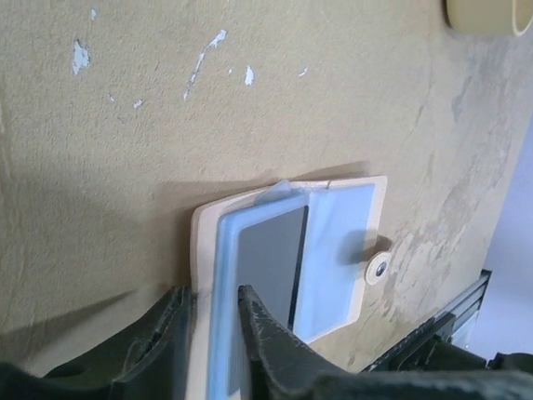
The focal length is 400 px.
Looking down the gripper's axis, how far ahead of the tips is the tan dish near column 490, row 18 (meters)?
0.187 m
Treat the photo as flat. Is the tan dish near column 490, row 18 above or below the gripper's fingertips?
Above
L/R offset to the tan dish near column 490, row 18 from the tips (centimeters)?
Right: 17.1 cm
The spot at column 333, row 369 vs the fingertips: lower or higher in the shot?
Lower
